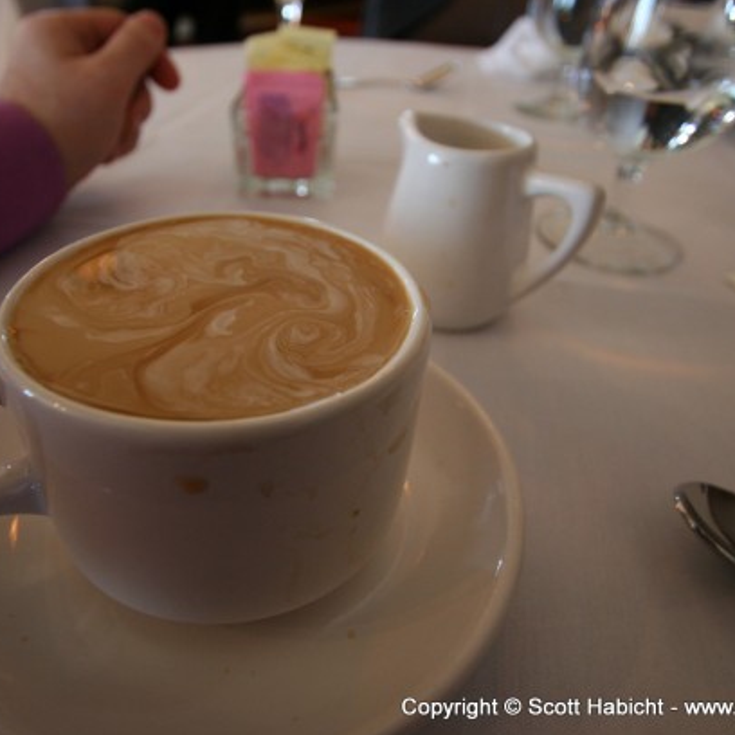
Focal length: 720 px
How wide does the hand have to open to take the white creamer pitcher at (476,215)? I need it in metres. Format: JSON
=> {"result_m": 0.077}
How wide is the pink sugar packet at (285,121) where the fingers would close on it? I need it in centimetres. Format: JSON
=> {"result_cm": 3.5}
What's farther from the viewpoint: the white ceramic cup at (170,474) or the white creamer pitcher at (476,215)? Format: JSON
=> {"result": "white creamer pitcher"}
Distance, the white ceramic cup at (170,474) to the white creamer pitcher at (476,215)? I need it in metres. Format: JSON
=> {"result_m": 0.155}
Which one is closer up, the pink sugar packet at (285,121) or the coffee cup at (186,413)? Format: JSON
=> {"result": "coffee cup"}
